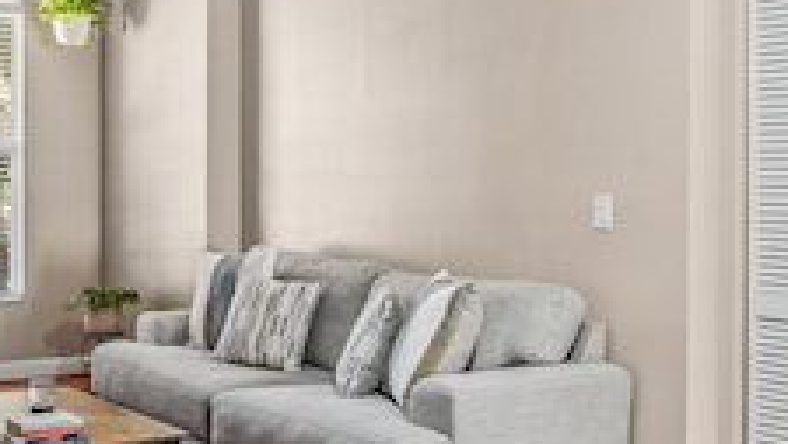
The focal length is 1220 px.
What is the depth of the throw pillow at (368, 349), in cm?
448.0
